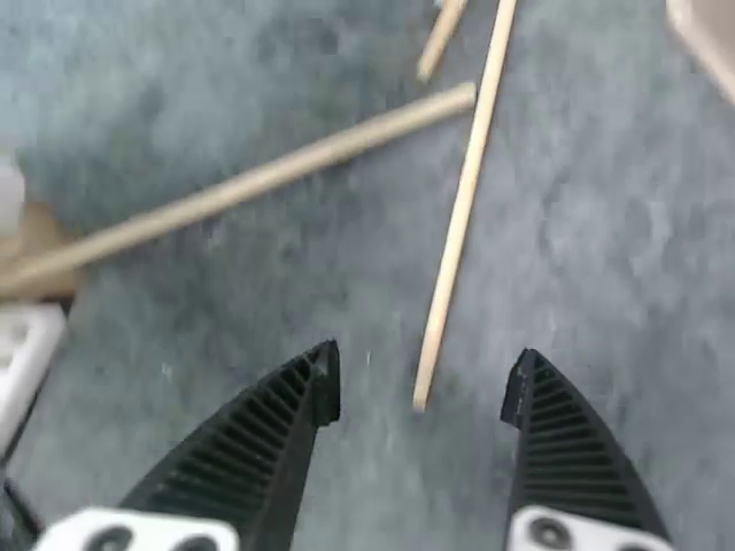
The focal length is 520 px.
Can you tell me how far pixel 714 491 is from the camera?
7.30 inches

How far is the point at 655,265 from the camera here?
0.189 m

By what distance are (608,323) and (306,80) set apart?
0.139 m

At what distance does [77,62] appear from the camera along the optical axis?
186 mm

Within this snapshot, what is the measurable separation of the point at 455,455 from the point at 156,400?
0.346 feet

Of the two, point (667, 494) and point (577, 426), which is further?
point (667, 494)

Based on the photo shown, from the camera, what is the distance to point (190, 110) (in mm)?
186

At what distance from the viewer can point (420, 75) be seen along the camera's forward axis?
0.187 metres

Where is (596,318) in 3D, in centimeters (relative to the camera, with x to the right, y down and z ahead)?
(7.8, 1.5, 18.7)

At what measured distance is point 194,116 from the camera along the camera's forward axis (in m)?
0.186

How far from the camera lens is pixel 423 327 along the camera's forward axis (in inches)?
7.25

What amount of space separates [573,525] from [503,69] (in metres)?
0.161

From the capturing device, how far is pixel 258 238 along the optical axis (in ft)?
0.602

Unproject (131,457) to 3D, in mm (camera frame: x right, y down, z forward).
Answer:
(-85, 62, 178)

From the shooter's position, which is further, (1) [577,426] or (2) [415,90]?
(2) [415,90]

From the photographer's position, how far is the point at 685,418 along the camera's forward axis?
0.186 m

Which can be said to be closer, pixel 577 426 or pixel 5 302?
pixel 577 426

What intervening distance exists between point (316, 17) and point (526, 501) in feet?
0.568

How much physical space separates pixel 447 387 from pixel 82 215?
142 mm

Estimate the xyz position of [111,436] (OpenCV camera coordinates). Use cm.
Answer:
(-9.2, 5.5, 17.8)

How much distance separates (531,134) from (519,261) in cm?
4.6
